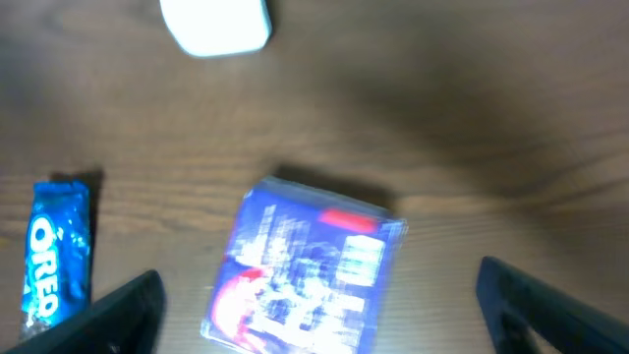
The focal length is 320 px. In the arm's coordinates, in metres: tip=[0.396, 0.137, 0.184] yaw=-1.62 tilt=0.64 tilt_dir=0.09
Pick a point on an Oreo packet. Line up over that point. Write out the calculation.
Oreo packet: pixel (55, 295)
Spot straight below the gripper: (332, 263)
Error right in the image ≈ -0.246 m
Error up in the image ≈ -0.034 m
Image right, in the arm's axes = (cos(yaw), sin(yaw)) = (cos(-1.62), sin(-1.62)) = (-0.049, -0.999)
Image up, in the arm's axes = (-sin(yaw), cos(yaw)) = (0.999, -0.049)
Move = error right · image right + error up · image up = -0.246 · (-0.049, -0.999) + (-0.034) · (0.999, -0.049) = (-0.022, 0.247) m
Target = tip + move = (0.396, 0.137) + (-0.022, 0.247) = (0.374, 0.384) m
Length of the move = √((-0.022)² + 0.247²) = 0.248 m
Lined up to begin with (within 0.02 m)? 0.248 ≥ 0.02, so no
